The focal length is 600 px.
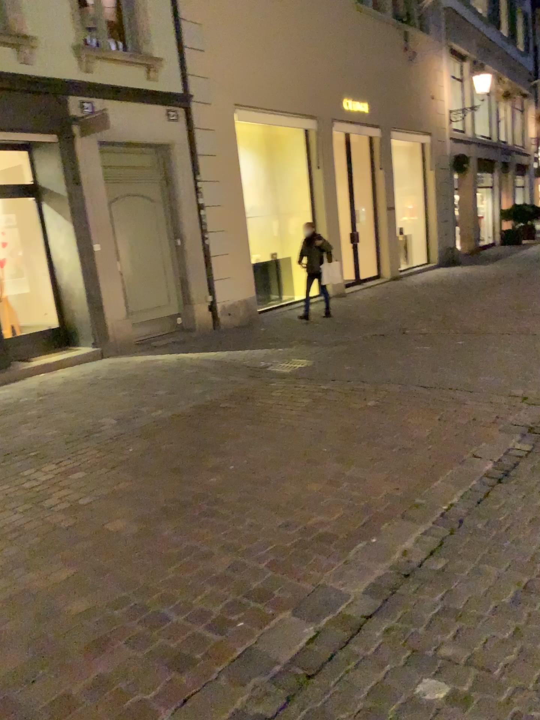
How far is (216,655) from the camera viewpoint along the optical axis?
200 centimetres

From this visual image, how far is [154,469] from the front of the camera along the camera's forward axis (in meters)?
3.72

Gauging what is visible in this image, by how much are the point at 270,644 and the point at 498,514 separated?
4.28 ft

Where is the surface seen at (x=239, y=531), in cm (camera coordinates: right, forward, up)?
(-14, 282, -85)

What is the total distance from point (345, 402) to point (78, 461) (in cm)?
202

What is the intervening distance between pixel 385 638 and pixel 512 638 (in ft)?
1.32

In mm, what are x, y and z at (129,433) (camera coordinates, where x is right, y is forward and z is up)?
(-1061, 4531, -617)

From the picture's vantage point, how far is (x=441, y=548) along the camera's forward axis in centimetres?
252

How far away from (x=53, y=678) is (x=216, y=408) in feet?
10.1

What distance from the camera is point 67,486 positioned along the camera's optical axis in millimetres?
3600

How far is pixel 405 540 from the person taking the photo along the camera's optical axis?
103 inches

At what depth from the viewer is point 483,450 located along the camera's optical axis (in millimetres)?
3553

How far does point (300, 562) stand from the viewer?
251cm

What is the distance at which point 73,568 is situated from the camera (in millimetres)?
2641

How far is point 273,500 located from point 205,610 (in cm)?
93

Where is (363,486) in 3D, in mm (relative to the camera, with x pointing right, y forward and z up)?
(505, 3199, -723)

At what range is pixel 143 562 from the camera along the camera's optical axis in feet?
8.61

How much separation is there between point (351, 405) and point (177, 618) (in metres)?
2.62
